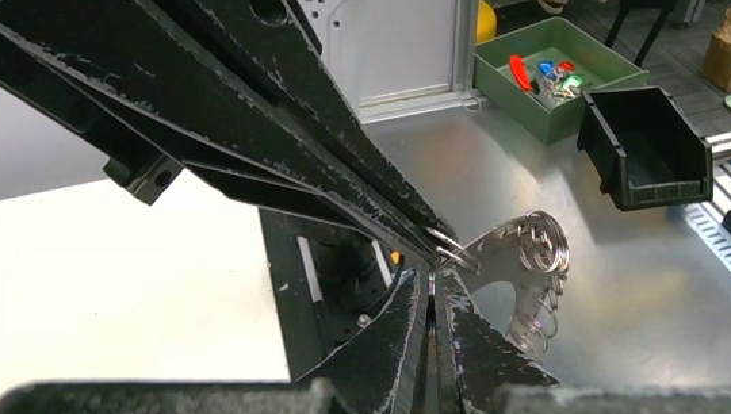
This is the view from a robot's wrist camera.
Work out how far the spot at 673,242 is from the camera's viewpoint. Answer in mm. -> 670 millimetres.
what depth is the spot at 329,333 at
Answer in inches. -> 24.1 inches.
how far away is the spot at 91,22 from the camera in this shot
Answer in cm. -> 12.4 centimetres.
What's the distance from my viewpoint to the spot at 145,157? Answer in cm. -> 18.8 centimetres.
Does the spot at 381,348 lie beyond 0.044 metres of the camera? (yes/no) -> Yes.
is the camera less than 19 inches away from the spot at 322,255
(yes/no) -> No.
